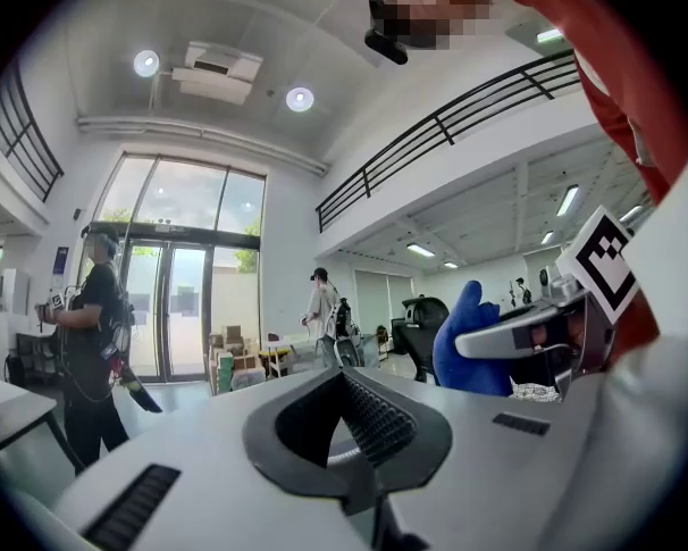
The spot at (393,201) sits 95.5 inches from the camera.
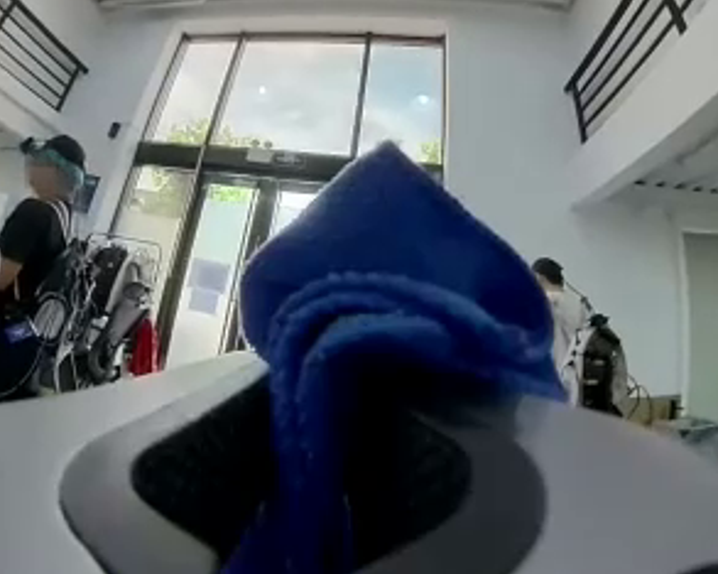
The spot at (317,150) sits 142.8 inches from the camera.
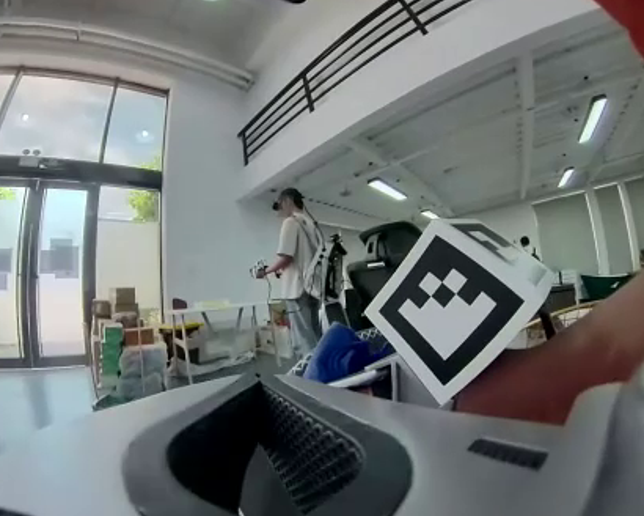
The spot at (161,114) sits 119.3 inches from the camera.
